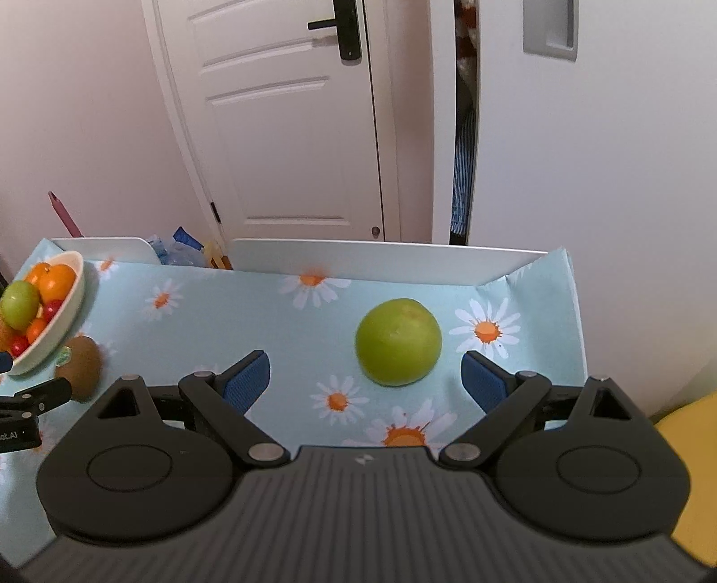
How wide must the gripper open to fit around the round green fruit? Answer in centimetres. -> 5.5
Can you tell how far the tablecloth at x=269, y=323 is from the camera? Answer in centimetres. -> 25.7
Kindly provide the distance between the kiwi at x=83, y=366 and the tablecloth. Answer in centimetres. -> 17.5
